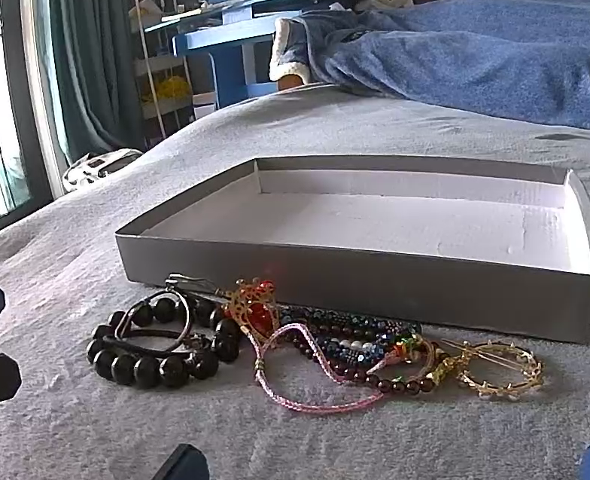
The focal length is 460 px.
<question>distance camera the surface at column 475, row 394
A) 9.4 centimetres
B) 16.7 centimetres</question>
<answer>B</answer>
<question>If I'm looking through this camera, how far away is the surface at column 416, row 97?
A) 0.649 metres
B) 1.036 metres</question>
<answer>B</answer>
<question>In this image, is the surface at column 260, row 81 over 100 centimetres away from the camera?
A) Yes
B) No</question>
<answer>A</answer>
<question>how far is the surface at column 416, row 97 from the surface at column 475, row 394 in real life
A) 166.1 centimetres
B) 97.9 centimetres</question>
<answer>B</answer>
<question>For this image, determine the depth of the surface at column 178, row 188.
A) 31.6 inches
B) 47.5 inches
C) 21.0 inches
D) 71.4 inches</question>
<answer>C</answer>
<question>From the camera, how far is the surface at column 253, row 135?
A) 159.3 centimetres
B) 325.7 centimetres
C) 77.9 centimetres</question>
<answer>C</answer>
